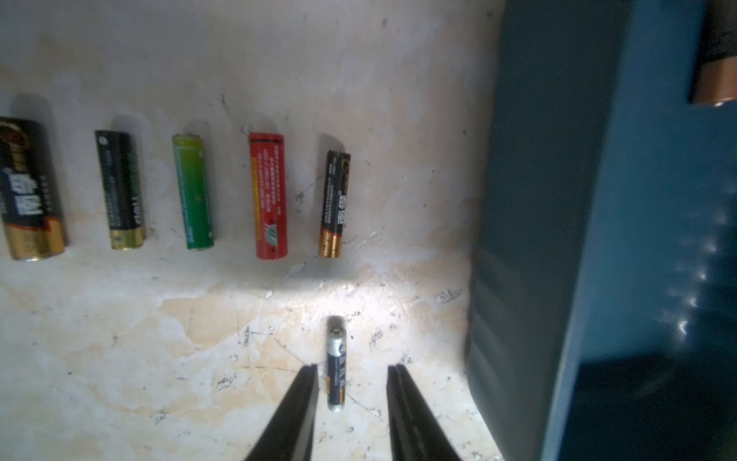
For the next grasp on the dark battery at [336, 333], shift left or shift right?
Answer: left
Which sits nearest the claw tips: the small black-and-copper battery at [339, 159] or the slim battery at [187, 143]?
Answer: the small black-and-copper battery
